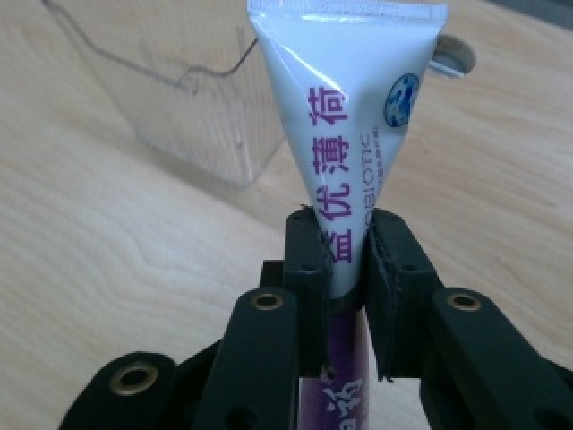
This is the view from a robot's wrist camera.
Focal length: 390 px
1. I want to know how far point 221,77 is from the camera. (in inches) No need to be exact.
The camera is 7 in from point 221,77.
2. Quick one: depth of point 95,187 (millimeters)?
Roughly 267 mm from the viewpoint.
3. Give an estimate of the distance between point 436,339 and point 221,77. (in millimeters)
141 mm
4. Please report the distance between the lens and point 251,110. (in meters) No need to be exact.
Maybe 0.21 m.
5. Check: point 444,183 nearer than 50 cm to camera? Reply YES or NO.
YES
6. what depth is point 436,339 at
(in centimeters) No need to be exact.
Point 436,339 sits about 7 cm away.
